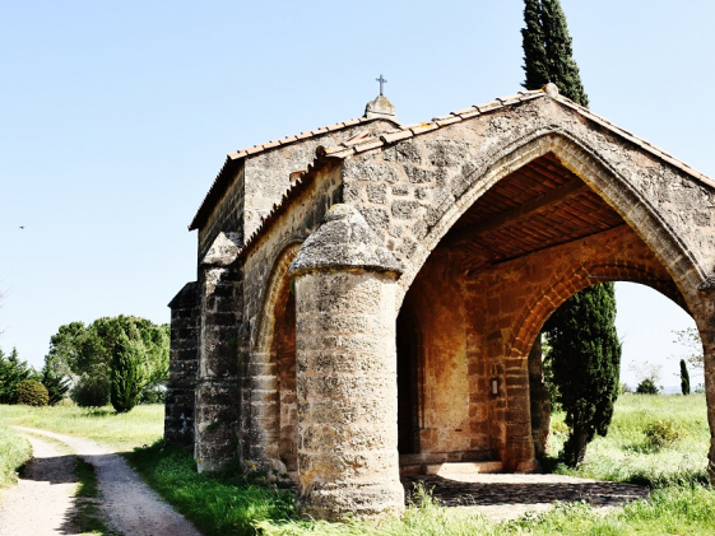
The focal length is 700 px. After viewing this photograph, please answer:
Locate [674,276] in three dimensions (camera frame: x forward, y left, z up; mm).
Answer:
(8039, -3672, -103)

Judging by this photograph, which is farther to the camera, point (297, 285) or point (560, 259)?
point (560, 259)

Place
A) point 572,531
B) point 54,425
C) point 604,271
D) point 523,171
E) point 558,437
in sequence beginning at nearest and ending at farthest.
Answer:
1. point 572,531
2. point 523,171
3. point 604,271
4. point 558,437
5. point 54,425

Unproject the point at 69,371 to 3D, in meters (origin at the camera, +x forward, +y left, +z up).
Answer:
(44.24, 18.06, -6.47)

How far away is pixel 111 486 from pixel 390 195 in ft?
24.0

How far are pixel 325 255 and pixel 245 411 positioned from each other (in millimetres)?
4884

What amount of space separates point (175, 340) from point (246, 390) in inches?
155

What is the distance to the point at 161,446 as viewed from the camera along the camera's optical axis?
48.1 ft

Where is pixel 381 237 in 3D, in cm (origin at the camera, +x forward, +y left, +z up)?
(672, -23, 29)

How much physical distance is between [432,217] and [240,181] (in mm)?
5934

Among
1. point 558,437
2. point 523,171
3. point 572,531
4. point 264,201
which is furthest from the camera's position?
point 558,437

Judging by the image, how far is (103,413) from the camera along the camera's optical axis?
1106 inches

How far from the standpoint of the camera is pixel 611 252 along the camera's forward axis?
9811 millimetres

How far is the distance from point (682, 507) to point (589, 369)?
553cm

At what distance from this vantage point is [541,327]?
36.4 ft

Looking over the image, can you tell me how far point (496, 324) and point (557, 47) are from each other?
228 inches

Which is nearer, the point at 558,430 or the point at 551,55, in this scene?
the point at 551,55

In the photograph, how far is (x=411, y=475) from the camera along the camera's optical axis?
10532 mm

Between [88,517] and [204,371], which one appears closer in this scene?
[88,517]

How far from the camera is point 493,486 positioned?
9576 millimetres

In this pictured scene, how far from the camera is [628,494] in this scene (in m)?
8.64

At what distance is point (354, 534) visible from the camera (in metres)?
5.47

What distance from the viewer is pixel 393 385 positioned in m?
6.37
